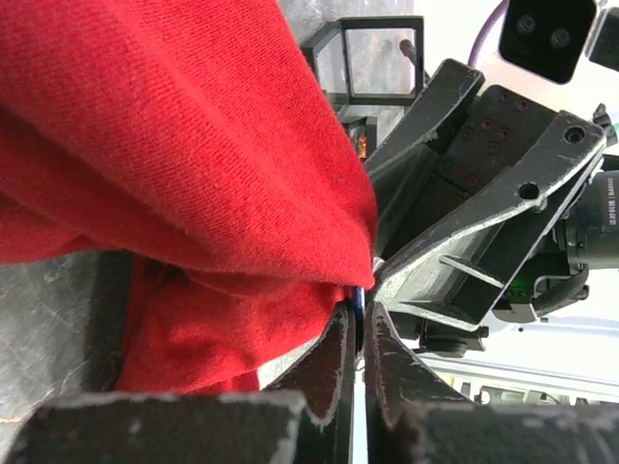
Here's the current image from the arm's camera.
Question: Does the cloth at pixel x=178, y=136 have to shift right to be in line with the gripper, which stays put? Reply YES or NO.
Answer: YES

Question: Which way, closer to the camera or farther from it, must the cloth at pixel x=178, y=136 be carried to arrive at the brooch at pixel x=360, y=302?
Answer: farther

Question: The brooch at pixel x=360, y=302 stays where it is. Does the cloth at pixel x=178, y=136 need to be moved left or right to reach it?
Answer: right

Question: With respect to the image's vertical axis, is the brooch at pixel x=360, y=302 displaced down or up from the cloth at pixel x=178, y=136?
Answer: down

